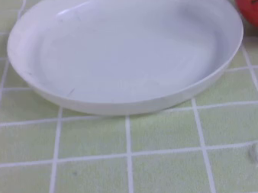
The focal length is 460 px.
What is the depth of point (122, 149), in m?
0.307
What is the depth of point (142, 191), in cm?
28.0
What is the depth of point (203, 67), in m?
0.358
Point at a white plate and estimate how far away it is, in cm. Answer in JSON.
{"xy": [124, 43], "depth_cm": 39.2}
